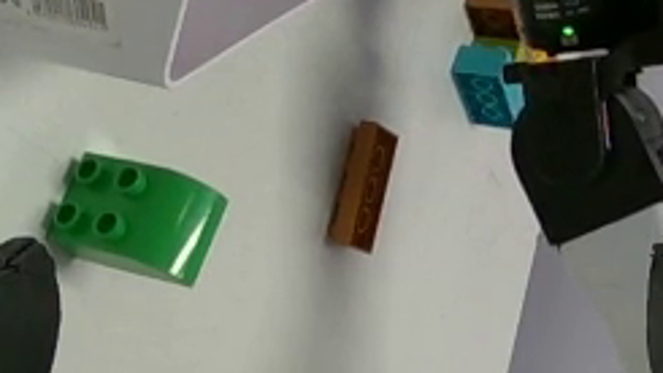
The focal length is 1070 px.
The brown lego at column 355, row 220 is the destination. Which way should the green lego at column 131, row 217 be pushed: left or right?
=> right
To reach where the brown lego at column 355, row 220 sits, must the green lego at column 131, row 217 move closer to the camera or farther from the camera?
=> farther
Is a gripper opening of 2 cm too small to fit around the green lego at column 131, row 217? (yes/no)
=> Yes
